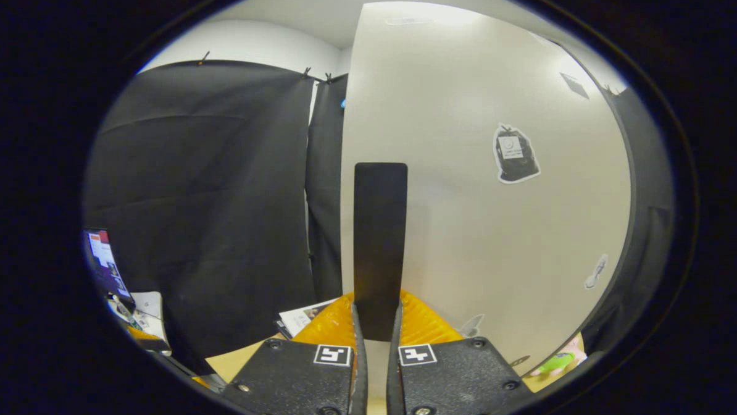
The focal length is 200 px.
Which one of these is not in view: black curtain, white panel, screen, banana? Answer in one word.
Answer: Banana
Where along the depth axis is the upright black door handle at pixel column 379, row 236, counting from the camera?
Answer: ~114mm
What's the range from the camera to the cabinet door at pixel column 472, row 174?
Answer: ~131mm
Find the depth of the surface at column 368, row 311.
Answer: ~115mm
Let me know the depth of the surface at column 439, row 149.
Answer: ~138mm
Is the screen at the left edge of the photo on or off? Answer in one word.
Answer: On
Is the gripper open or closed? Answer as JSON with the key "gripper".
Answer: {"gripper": "closed"}
